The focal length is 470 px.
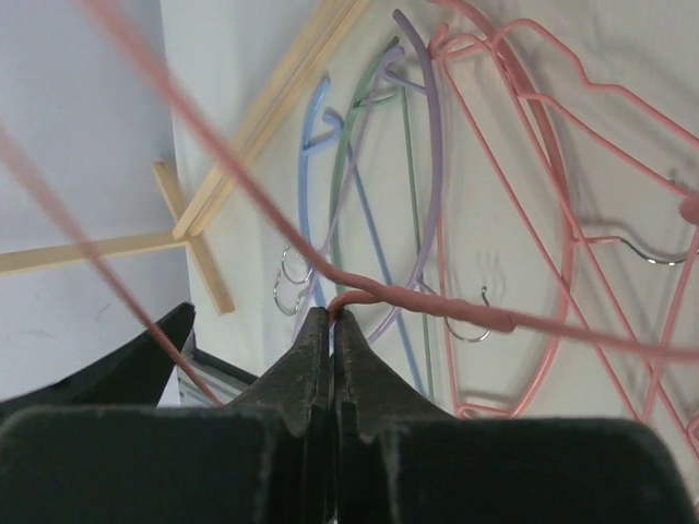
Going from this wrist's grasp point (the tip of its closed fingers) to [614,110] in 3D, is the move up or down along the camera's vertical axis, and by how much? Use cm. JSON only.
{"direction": "up", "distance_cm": 12.1}

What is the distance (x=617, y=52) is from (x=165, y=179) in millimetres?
624

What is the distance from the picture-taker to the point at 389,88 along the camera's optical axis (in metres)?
0.44

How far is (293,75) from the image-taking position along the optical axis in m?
0.50

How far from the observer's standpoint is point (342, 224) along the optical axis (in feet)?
1.69

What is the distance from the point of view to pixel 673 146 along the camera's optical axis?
30.6 cm

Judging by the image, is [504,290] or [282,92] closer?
[504,290]

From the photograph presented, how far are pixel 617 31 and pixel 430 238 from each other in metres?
0.21

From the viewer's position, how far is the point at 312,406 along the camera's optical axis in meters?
0.08

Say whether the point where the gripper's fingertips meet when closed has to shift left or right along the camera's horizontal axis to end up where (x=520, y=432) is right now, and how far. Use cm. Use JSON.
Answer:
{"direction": "right", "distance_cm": 1.7}

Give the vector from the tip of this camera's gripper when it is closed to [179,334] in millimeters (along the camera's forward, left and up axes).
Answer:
(124, 94, -26)

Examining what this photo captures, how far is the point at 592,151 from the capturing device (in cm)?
33.8

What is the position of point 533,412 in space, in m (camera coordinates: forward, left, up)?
(0.408, -0.158, -0.129)

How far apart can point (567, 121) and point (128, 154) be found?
659 mm

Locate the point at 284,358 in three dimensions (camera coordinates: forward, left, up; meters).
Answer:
(0.100, 0.014, -0.021)

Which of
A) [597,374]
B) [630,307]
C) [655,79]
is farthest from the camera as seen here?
[597,374]

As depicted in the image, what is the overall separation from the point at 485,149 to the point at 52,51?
0.63 metres

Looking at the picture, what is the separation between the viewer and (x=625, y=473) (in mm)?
31

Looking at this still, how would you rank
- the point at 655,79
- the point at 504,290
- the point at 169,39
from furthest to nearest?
the point at 169,39 → the point at 504,290 → the point at 655,79

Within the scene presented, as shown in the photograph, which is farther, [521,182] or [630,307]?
[521,182]

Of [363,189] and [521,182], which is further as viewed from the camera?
[363,189]

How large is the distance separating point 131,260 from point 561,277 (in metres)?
0.67

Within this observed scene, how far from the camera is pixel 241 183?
2.017 ft

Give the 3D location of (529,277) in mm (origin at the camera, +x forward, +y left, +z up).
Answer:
(388, -146, -13)

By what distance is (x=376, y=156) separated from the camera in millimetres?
466

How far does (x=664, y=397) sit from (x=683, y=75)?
218 mm

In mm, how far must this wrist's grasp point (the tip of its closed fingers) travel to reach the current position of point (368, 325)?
372
